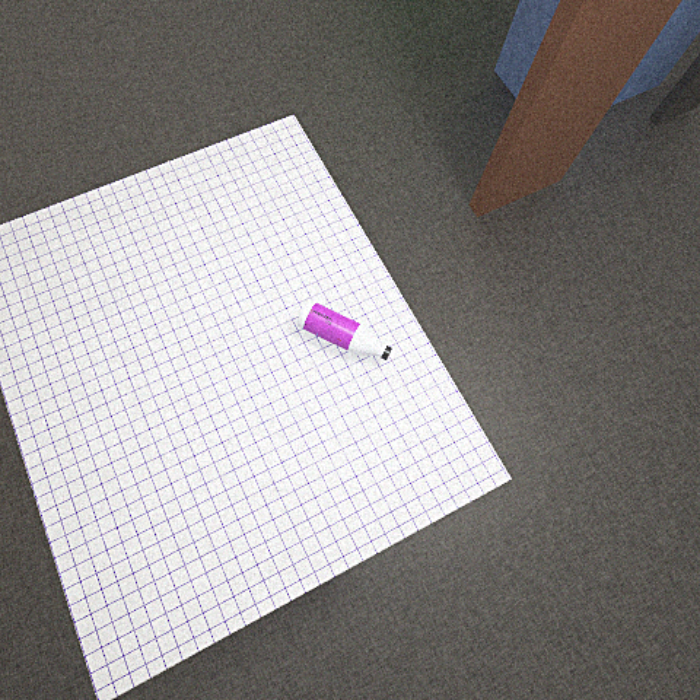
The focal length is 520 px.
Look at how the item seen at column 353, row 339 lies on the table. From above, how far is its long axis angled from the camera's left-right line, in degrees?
Around 27 degrees.
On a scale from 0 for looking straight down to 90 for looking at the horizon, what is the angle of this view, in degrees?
Around 20 degrees.
